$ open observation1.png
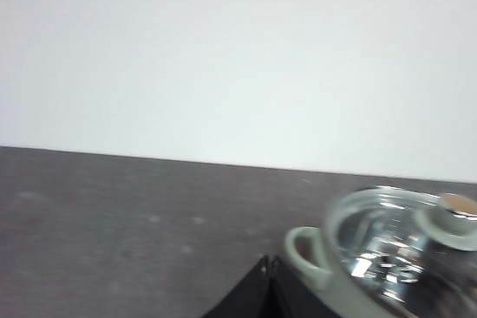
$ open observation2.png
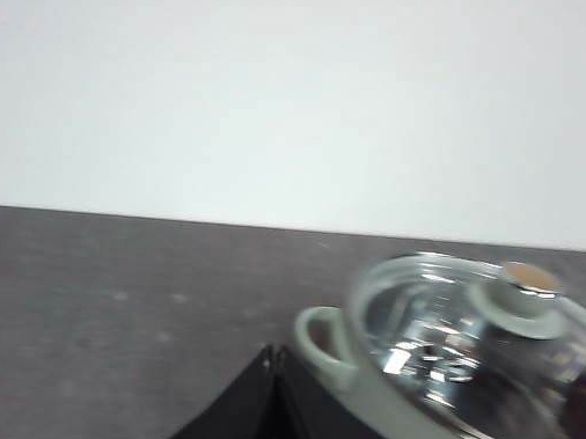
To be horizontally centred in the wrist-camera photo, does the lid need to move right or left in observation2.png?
left
